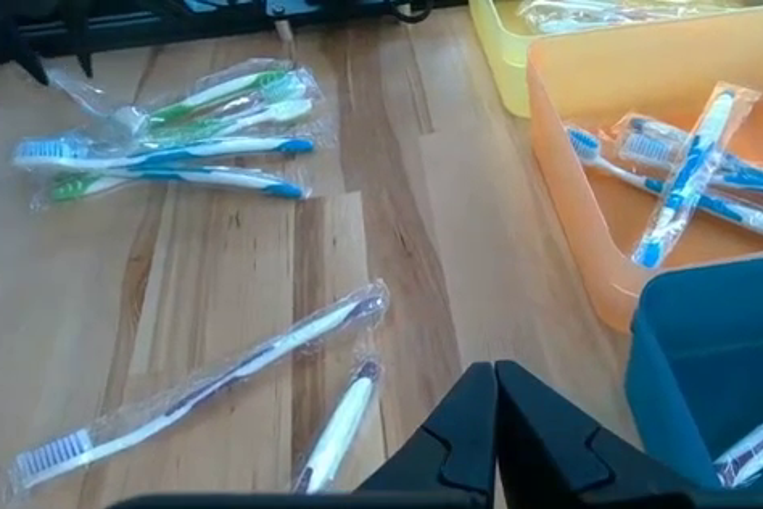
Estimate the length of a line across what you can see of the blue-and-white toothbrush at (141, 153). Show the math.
Real size ≈ 19.0 cm
Opposite edges: (15, 155), (306, 152)
Apparent size = sqrt((306 - 15)^2 + (155 - 152)^2) = 291 px
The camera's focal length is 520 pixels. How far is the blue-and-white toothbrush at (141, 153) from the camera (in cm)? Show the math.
Depth = focal length * real size / apparent size = 520 * 19.0 / 291 = 34.0 cm
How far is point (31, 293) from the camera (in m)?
0.303
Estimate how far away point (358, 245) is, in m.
0.316
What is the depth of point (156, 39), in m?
0.452
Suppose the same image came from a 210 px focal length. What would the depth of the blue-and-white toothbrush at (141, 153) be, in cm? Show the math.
Depth = focal length * real size / apparent size = 210 * 19.0 / 291 = 13.7 cm
